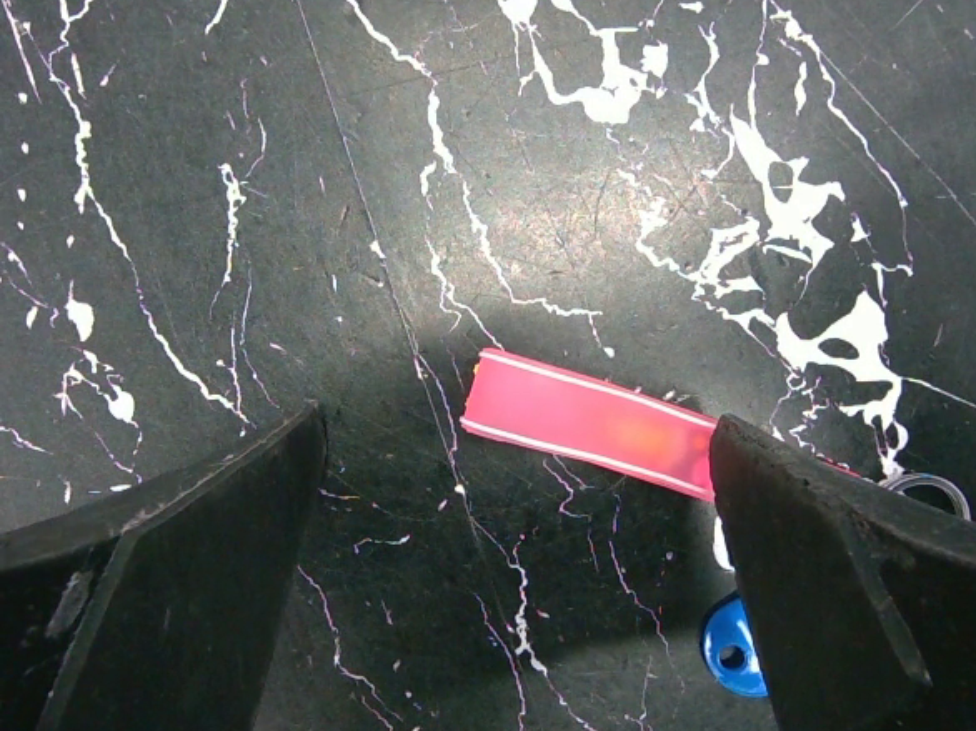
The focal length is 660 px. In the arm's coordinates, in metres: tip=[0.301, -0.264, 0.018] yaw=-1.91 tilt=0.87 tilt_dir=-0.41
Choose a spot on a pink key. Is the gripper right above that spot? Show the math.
Pink key: at (583, 422)
Where the gripper would land: (512, 428)
Gap right in the picture ≈ 0.015 m
Gap up in the picture ≈ 0.003 m
Picture right, in the arm's axes = (cos(yaw), sin(yaw)) = (cos(-1.91), sin(-1.91)) = (-0.333, -0.943)
Picture up, in the arm's axes = (-sin(yaw), cos(yaw)) = (0.943, -0.333)
Move = gap right × picture right + gap up × picture up = 0.015 × (-0.333, -0.943) + 0.003 × (0.943, -0.333) = (-0.002, -0.015) m
Target = tip + move = (0.301, -0.264) + (-0.002, -0.015) = (0.299, -0.279) m
Distance to move = √((-0.002)² + (-0.015)²) = 0.015 m
Lined up (within 0.02 m)? 0.015 < 0.02, so yes
